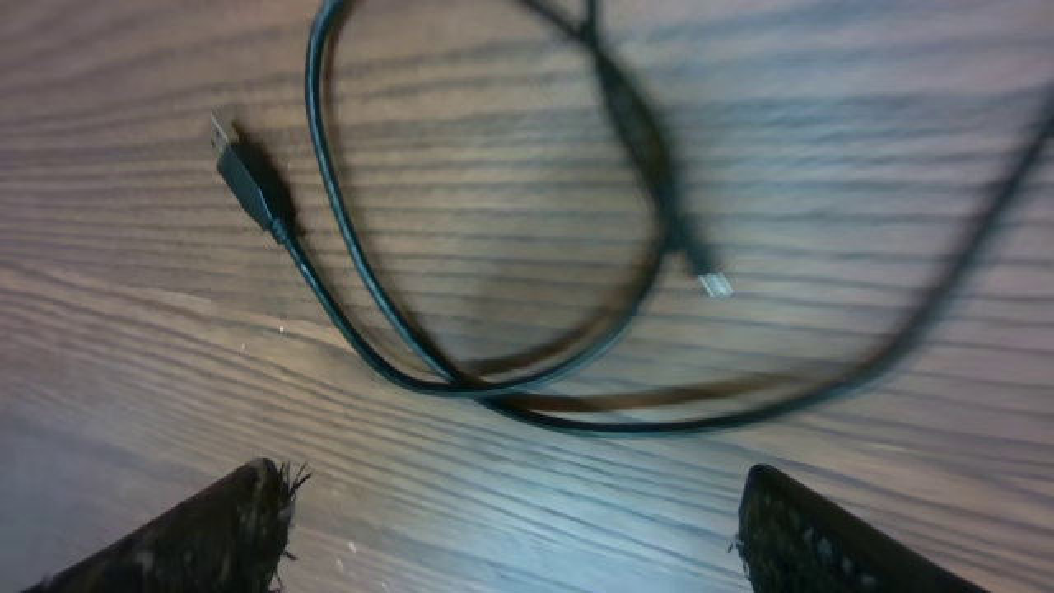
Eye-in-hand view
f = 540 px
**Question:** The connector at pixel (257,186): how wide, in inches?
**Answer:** Around 0.7 inches

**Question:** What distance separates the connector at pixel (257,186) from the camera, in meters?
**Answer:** Around 0.180 meters

